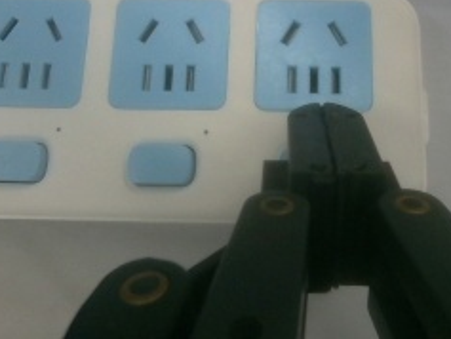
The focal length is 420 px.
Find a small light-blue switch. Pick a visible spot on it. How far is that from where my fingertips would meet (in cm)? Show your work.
Where the fingertips would meet: pixel (317, 134), depth ≈ 11.2 cm
Small light-blue switch: pixel (12, 160), depth ≈ 11.5 cm
Ahead = object depth − fingertip depth = 11.5 − 11.2 = 0.3 cm
Right of the fingertips ≈ -8.5 cm
Down from the fingertips ≈ 0.8 cm
Distance = √(ahead² + right² + down²) = √(0.3² + (-8.5)² + 0.8²) = 8.5 cm
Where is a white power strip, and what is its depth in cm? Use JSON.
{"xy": [120, 126], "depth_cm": 11.9}
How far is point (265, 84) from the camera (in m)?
0.122
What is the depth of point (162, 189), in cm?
11.6
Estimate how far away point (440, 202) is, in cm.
7.3
